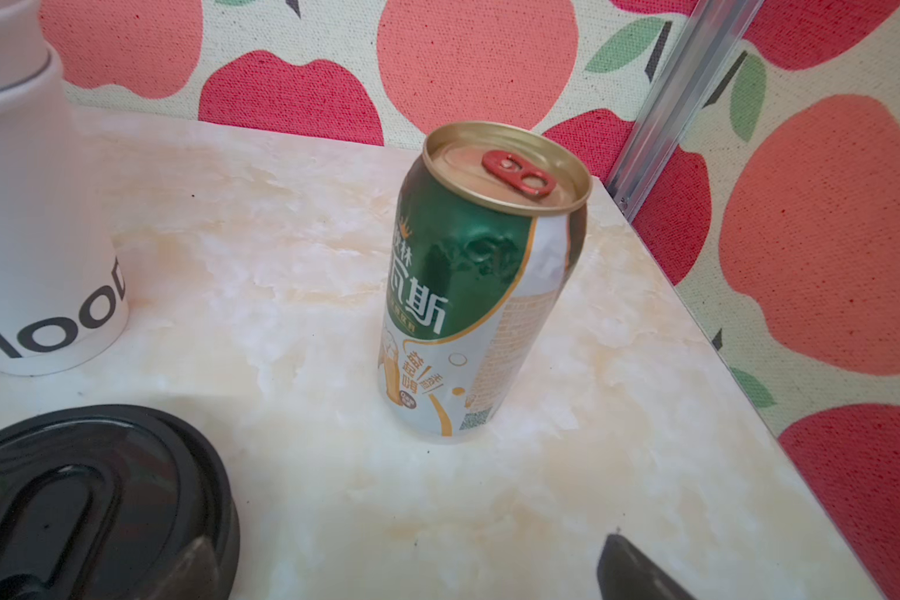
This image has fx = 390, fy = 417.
(1) If this picture were projected onto a screen, which side would the black sip lid be on for the audience in front: right or left?
Solution: left
(2) Suppose a half-photo thumbnail must exclude the black sip lid. Which half, right or left, should it show?
Solution: right
